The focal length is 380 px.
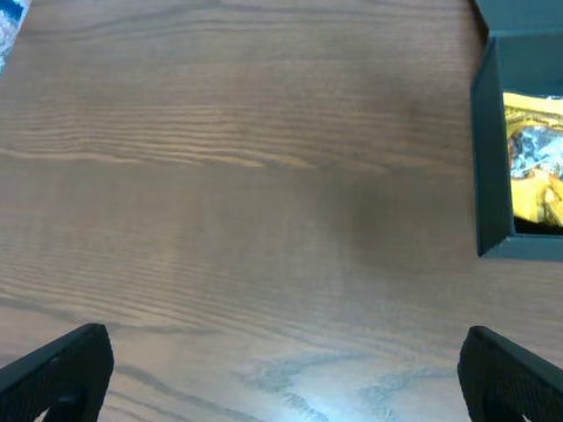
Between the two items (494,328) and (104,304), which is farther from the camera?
(104,304)

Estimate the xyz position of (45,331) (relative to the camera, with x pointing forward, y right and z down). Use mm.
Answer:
(431, -269, 137)

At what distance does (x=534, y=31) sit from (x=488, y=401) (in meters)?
0.35

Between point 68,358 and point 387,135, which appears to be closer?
point 68,358

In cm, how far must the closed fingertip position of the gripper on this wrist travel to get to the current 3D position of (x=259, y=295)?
29.5

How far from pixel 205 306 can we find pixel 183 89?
0.28 meters

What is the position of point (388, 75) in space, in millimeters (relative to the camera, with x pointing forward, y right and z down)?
(427, 121, -152)

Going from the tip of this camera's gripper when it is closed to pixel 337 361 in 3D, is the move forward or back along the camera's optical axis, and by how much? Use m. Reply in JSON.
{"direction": "forward", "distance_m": 0.253}

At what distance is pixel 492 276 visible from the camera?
34.0cm

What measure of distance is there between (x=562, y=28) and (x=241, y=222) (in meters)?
0.34

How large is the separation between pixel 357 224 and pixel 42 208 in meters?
0.40

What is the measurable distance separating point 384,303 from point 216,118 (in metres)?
0.29

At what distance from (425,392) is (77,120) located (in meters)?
0.53

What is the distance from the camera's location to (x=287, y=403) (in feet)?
1.14

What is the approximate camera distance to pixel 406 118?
0.41m

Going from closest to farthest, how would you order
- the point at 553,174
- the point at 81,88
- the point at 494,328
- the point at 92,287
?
the point at 553,174
the point at 494,328
the point at 92,287
the point at 81,88

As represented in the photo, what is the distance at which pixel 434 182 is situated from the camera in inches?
14.88

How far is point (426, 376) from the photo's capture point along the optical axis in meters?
0.33

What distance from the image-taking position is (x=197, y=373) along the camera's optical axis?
0.38m

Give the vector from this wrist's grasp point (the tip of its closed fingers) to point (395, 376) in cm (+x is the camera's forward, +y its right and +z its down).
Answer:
(23.9, 10.2, 11.2)

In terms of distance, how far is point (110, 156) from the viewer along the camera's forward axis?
0.48 m

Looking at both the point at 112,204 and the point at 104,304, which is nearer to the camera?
the point at 104,304

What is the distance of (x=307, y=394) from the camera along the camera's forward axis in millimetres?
346

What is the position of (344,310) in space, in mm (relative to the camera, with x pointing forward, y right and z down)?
(361, 60, 94)

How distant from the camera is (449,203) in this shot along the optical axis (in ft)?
1.21

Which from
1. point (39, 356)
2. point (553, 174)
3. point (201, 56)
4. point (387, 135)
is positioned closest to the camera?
point (39, 356)

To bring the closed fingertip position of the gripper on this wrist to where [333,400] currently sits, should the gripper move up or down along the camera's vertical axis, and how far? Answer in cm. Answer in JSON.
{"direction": "down", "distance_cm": 13.6}
